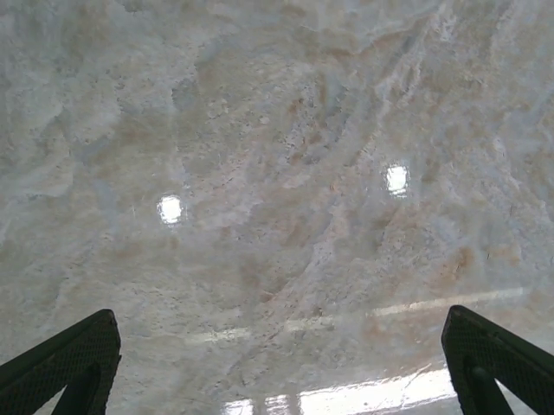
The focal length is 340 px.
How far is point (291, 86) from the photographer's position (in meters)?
0.22

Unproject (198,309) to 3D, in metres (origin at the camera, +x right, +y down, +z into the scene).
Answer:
(-0.049, 0.063, 0.216)

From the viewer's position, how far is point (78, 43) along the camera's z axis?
8.39 inches

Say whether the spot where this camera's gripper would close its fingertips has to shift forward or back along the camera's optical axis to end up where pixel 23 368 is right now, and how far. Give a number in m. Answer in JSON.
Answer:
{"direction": "back", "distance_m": 0.033}

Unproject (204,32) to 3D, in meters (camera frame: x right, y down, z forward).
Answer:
(-0.046, -0.115, 0.217)

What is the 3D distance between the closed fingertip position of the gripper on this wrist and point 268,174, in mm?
135

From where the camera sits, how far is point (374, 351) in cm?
22.1

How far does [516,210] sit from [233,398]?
0.737 ft

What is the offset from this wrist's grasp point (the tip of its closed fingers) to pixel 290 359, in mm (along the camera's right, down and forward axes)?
(8, 63, 123)

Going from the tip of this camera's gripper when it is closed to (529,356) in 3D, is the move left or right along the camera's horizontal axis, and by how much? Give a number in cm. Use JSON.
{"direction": "right", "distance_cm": 4.7}

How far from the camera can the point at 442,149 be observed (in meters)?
0.22

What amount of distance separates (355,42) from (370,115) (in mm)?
49

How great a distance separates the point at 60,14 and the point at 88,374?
0.750 feet

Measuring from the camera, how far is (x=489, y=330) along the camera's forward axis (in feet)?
0.25

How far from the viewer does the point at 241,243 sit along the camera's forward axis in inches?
8.56

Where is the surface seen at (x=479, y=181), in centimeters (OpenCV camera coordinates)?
(13.5, -2.0, 22.4)

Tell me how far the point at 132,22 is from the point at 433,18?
0.20 m

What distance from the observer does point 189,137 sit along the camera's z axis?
0.709ft

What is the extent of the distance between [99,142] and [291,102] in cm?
12.4

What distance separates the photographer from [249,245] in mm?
218

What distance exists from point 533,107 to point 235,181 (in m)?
0.21

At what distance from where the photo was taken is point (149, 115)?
0.21 m
